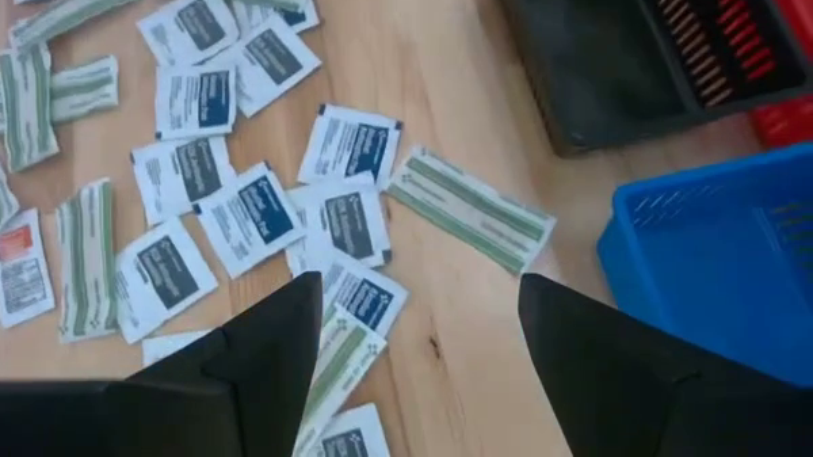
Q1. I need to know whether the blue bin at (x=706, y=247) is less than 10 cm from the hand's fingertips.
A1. No.

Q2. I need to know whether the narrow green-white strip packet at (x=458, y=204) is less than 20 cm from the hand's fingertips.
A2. Yes.

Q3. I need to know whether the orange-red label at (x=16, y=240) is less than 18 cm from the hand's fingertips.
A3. No.

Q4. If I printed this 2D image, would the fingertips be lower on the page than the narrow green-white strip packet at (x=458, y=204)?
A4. Yes.

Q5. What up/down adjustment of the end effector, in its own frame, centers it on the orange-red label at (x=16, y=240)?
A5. Down by 4.8 cm.

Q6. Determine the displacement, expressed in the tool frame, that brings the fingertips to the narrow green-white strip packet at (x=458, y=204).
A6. Right by 3.2 cm; down by 2.5 cm; forward by 13.3 cm.

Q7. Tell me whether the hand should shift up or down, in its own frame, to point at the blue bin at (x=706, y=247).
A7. Down.

